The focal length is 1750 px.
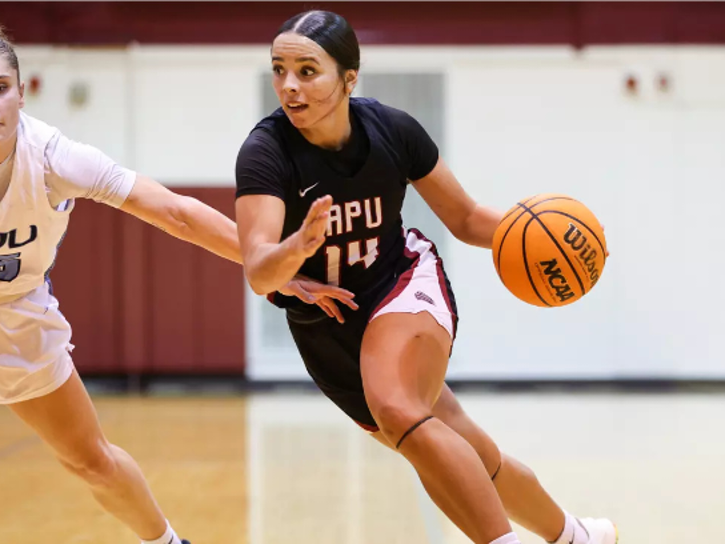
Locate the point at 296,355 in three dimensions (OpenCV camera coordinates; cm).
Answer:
(-73, 92, 1941)

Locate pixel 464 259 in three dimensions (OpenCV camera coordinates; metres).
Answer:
(1.12, -0.14, 19.28)

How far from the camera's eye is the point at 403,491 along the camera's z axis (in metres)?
10.0

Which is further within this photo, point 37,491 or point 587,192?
point 587,192

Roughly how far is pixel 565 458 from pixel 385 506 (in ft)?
9.25

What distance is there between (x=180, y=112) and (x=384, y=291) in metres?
13.6

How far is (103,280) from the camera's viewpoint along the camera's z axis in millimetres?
19534

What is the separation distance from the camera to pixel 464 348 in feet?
63.5

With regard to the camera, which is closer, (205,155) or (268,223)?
(268,223)

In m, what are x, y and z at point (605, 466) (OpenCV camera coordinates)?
(1.57, 1.25, 11.25)

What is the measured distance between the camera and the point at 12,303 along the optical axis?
639 centimetres

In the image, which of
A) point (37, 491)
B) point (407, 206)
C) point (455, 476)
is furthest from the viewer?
point (407, 206)

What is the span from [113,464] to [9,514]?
2.63 m

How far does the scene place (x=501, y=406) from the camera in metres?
17.1

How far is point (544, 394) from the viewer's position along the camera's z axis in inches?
749

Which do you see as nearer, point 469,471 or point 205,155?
point 469,471

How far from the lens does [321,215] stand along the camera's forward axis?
15.7 ft

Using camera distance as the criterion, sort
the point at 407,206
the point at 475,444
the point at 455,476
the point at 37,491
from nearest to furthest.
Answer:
the point at 455,476 → the point at 475,444 → the point at 37,491 → the point at 407,206

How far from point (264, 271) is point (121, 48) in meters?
14.7

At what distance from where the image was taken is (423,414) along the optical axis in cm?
524

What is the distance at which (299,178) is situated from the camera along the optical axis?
221 inches

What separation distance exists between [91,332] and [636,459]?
921 cm

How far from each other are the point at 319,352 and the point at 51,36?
13.8 meters
